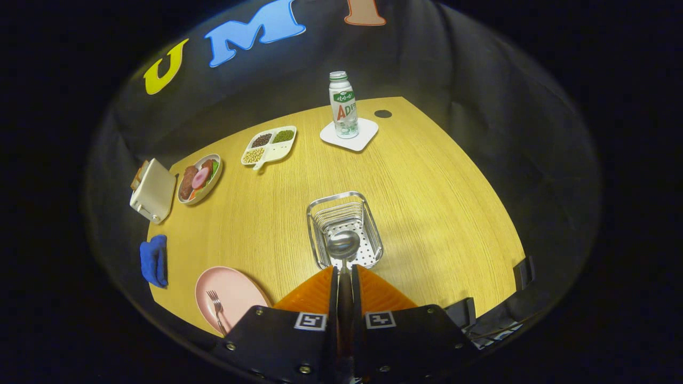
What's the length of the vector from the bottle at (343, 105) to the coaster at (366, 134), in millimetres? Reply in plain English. Estimated: 106 mm.
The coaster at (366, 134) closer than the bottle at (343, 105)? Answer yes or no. no
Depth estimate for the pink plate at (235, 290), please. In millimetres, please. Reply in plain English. It's roughly 217 mm from the lens.
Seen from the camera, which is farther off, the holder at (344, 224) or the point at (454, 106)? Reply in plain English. I'd go with the point at (454, 106).
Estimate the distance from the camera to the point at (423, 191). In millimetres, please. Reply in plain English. Somewhere near 298 mm.
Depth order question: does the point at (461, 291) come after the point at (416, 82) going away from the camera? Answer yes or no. no
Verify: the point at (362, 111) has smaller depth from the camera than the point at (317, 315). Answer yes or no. no
